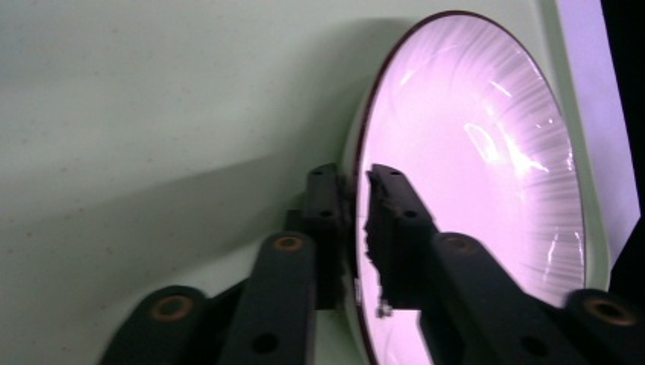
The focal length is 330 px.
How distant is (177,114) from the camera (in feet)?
0.317

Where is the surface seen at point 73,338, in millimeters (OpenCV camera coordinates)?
(-60, 38, 79)

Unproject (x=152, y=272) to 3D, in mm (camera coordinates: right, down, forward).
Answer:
(-47, 25, 90)

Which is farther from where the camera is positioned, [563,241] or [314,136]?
[563,241]

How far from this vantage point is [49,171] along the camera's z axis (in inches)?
3.10

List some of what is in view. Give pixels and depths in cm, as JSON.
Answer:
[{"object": "plate", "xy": [478, 152], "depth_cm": 17.8}]

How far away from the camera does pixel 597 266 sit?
0.278 m

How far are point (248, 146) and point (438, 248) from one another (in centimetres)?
6.8

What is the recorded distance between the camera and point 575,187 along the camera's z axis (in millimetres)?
192

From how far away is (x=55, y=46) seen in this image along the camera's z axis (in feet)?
0.265

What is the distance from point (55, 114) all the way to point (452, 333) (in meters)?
0.103

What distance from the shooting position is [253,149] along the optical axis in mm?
110

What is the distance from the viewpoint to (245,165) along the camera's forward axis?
0.355ft

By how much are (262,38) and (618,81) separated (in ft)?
1.694

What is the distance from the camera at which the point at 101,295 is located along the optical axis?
0.083 metres

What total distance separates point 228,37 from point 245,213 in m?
0.058

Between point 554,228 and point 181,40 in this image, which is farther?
point 554,228

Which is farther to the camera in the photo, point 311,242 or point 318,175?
point 318,175
